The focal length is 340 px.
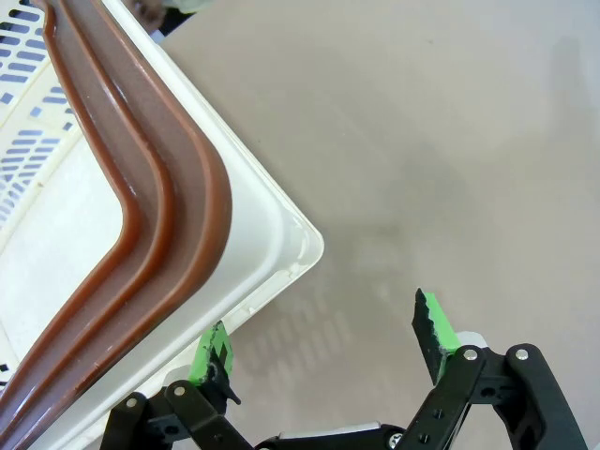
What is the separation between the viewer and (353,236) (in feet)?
0.80

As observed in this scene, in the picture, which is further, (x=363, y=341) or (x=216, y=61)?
(x=216, y=61)

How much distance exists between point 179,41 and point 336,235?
9.39 inches

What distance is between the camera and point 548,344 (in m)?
0.21

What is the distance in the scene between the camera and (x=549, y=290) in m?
0.22

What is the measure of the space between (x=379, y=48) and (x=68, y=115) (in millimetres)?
281

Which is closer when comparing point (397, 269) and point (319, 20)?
point (397, 269)

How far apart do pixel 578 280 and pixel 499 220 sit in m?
0.10

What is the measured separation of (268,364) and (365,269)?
10.3cm

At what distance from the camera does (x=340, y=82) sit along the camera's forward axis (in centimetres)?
25.5

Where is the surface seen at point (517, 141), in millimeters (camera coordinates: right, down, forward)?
(175, -73, 231)

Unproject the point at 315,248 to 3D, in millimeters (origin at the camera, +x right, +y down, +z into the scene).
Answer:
(10, 13, 239)

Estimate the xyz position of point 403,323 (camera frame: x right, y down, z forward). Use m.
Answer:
(0.075, 0.068, 0.235)

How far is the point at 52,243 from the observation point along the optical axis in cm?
28.3

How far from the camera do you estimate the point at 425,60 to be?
246mm

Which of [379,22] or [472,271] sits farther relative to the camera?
[379,22]

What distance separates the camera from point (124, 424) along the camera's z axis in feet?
0.27

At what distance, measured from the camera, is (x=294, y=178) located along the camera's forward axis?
0.834 ft

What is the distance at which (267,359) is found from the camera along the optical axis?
0.25m

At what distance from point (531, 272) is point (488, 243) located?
0.148 feet

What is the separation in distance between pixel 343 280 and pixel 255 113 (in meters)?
0.15
